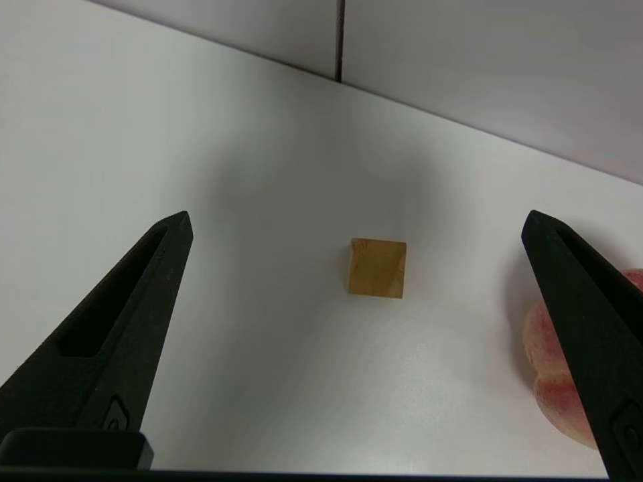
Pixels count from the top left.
Q: From the camera's point of view, how much farther is the surface at (x=352, y=65) than the surface at (x=619, y=55)? Report lengths in centimeters. Tell me briefly.
A: About 6.8 centimeters.
Q: For this photo, is the surface at (x=125, y=76) or the tan cube near (x=377, y=267) closer to the camera? Tell me briefly.
A: That's the tan cube near (x=377, y=267).
Q: Straight-line distance, the surface at (x=352, y=65) to the tan cube near (x=377, y=267)? Report lengths in centimeters. Tell me briefly.
A: Roughly 10.3 centimeters in a straight line.
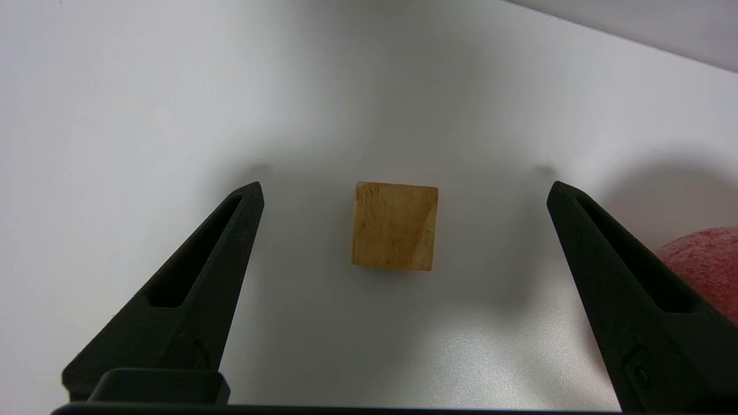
Q: From the camera's point of view, how much farther is the surface at (x=325, y=366) than the cube near (x=394, y=226)? Report lengths in centimeters. Tell me briefly.
A: About 2.8 centimeters.
Q: For this photo, is the surface at (x=136, y=347) or the surface at (x=439, y=237) closer to the camera? Tell me briefly.
A: That's the surface at (x=136, y=347).
Q: Straight-line distance, the surface at (x=439, y=237) to the cube near (x=394, y=226)? Report lengths in centimeters. Tell me briefly.
A: Roughly 3.0 centimeters in a straight line.
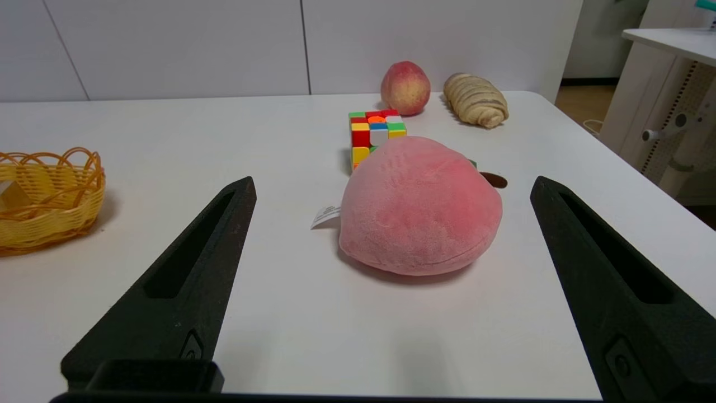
Q: For this photo, is the surface at (x=176, y=176) or the pink plush toy near (x=419, y=207) closer to the camera? Tell me briefly.
A: That's the pink plush toy near (x=419, y=207).
Q: Straight-line distance, the pink plush toy near (x=419, y=207) to the surface at (x=176, y=176)? Report lengths in centimeters. Tell me briefly.
A: Roughly 31.7 centimeters in a straight line.
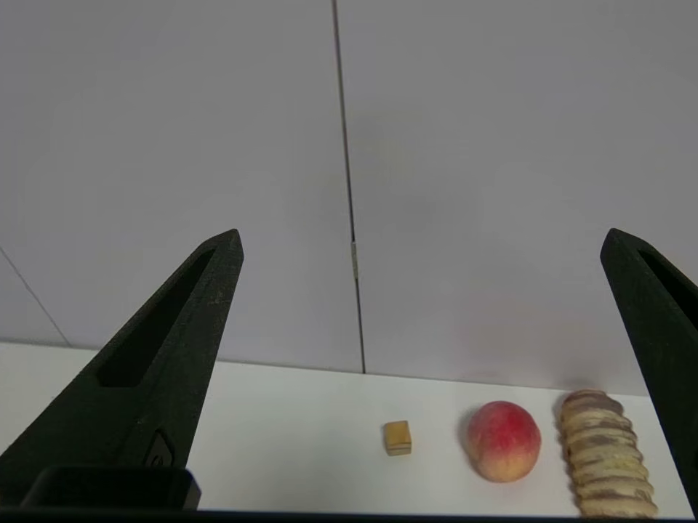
Q: For this photo, is the surface at (x=492, y=51) or the peach near (x=504, y=442) closer to the camera? Tell me briefly.
A: That's the surface at (x=492, y=51).
Q: Straight-line distance, the peach near (x=504, y=442) to the surface at (x=304, y=205)? Report lengths in centimeters. Tell me briefly.
A: Roughly 29.4 centimeters in a straight line.
